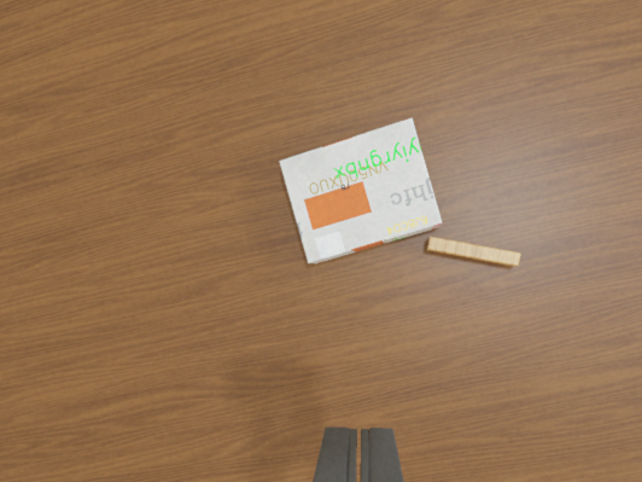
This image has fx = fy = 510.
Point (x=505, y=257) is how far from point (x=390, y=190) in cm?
9.2
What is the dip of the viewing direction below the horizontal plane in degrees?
79
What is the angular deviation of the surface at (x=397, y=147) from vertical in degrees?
90
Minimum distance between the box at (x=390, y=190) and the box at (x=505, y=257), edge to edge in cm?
0.5
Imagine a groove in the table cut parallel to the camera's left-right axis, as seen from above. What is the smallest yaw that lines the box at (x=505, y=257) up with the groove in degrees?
11
